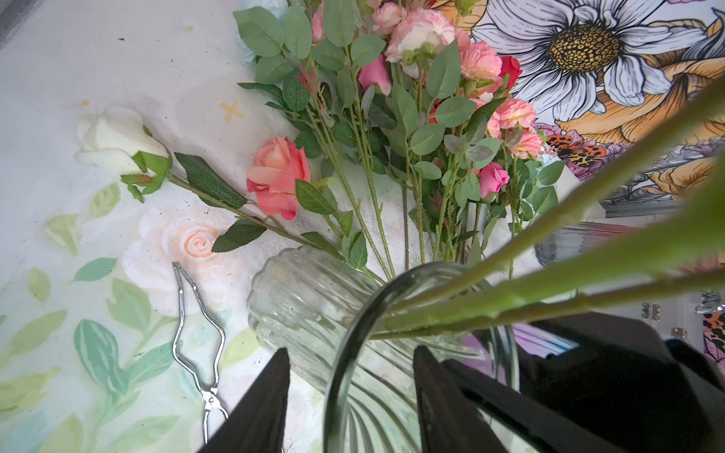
How much distance lies between the surface at 656,199 and the white rose at 117,139, point to point? Report lengths in mm.
Answer:
1101mm
Please determine how far apart the surface at 452,27 and the salmon rose at 278,176 are. Report lengths in mm.
Answer:
240mm
The surface at 494,214 or the surface at 151,368, farther from camera?
Answer:
The surface at 494,214
